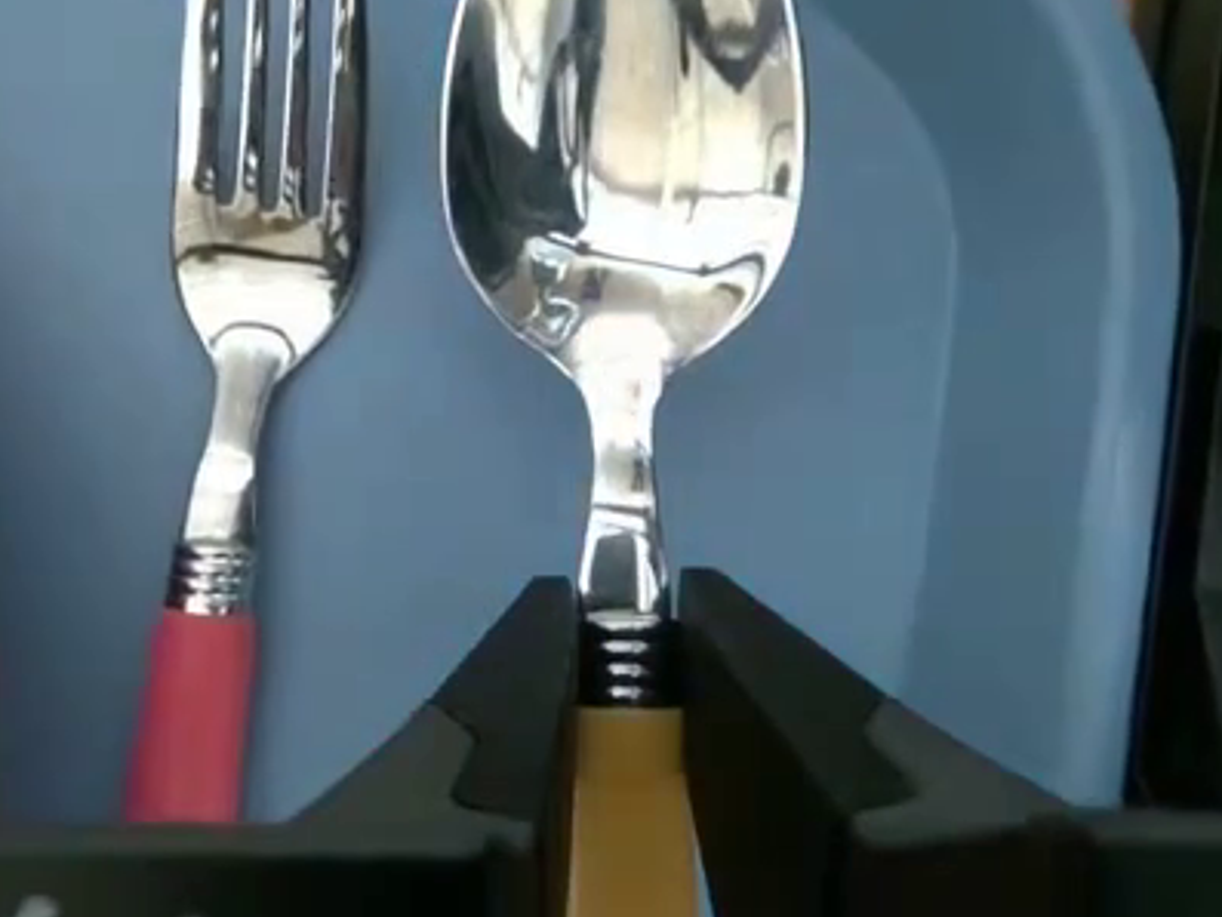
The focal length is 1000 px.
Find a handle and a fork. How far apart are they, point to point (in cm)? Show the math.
Handle: pixel (189, 733), depth ~ 12.6 cm
Fork: pixel (266, 235), depth ~ 13.3 cm
Difference in the image plane ~ 6.5 cm
Depth difference = 13.3 - 12.6 = 0.7 cm
Total distance = sqrt(difference in the image plane**2 + depth difference**2) = sqrt(6.5**2 + 0.7**2) = 6.5 cm
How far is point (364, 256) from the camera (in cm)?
13.6
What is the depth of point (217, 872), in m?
0.035
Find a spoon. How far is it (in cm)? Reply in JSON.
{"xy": [620, 121], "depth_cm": 10.2}
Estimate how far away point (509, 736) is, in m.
0.069
